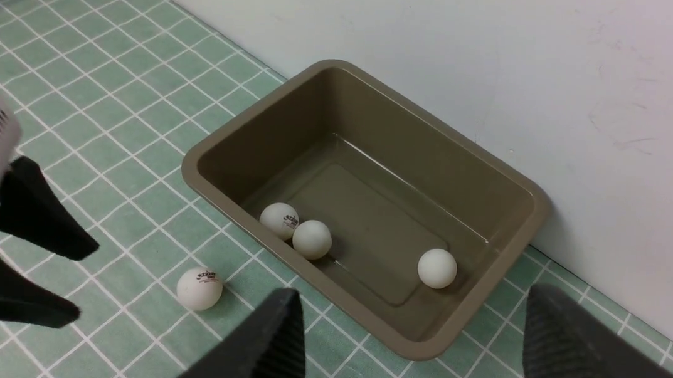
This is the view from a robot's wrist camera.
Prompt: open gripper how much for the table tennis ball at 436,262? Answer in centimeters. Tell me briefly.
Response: 3.9 cm wide.

